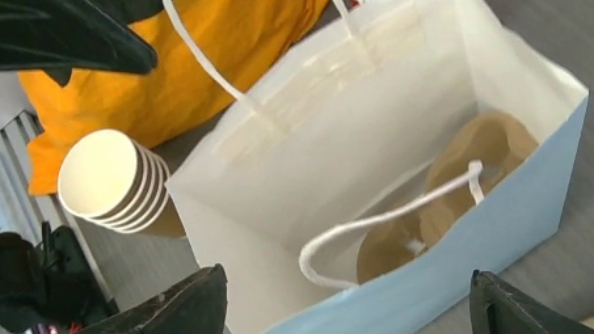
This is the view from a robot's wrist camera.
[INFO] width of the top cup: 9.0 cm
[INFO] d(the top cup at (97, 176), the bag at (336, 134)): 25.4 cm
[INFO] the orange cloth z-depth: 55.4 cm
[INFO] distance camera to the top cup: 48.2 cm
